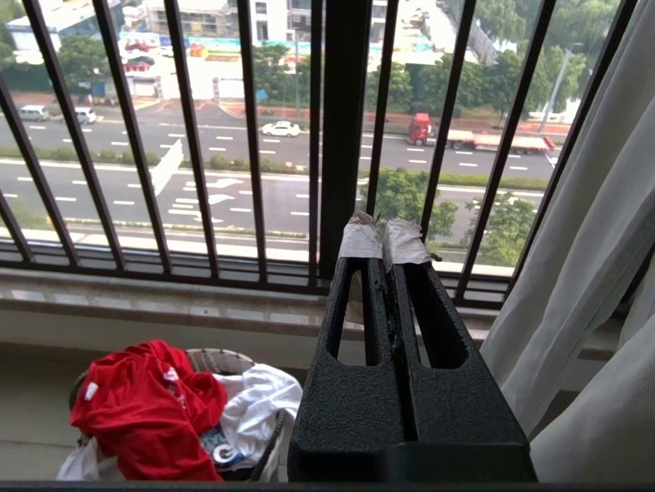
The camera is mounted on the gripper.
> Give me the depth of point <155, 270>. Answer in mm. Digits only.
1160
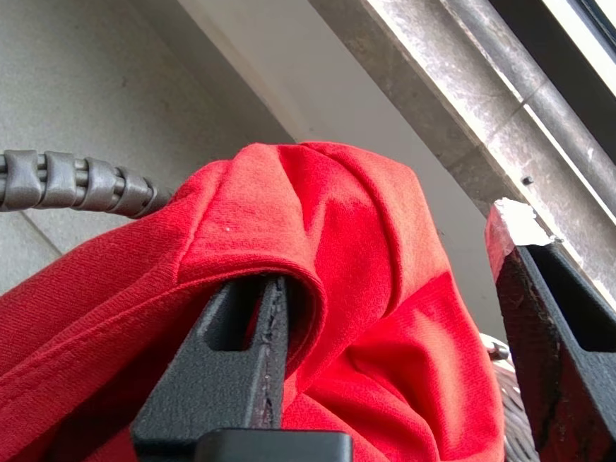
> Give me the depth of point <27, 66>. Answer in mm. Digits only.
506
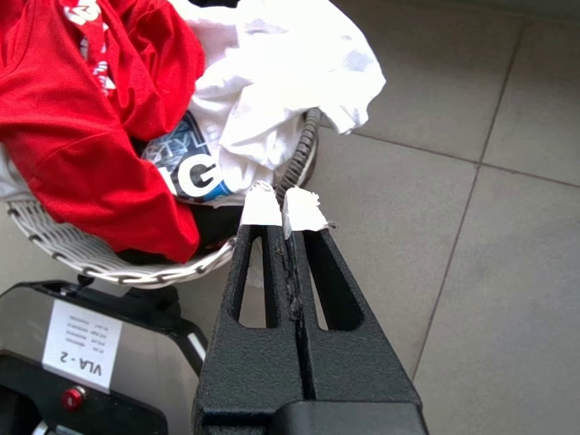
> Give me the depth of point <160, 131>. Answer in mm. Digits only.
363
